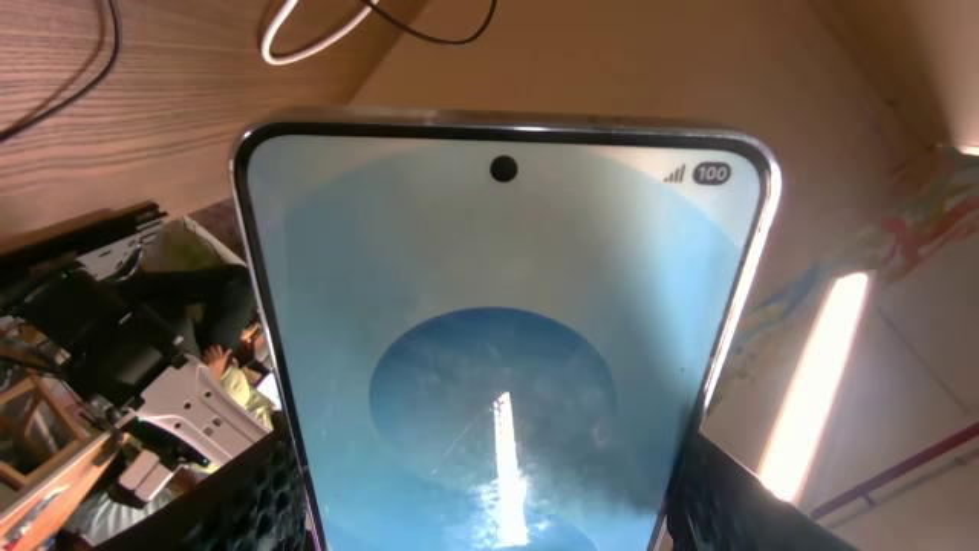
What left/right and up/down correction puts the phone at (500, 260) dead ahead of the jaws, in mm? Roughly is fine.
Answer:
Right: 3 mm / up: 43 mm.
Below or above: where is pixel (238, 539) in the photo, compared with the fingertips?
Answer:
Below.
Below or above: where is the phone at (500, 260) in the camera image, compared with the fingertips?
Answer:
Above.
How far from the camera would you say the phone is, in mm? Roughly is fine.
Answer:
72 mm.
